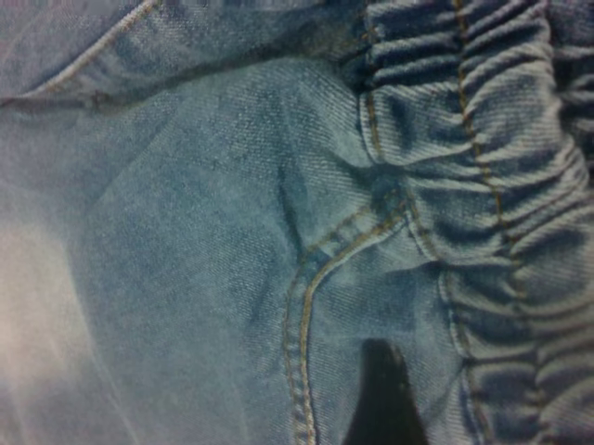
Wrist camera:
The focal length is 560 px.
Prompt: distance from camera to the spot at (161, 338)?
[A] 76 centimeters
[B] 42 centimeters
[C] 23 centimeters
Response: C

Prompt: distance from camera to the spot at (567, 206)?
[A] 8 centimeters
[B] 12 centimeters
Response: B

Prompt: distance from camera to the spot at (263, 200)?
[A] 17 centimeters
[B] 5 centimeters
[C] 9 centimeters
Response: A

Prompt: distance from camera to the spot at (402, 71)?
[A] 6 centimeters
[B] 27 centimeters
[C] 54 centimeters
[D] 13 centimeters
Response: D

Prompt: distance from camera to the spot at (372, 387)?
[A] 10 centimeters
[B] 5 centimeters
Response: A

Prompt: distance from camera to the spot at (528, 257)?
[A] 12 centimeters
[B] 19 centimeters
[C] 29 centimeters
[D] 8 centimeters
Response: A

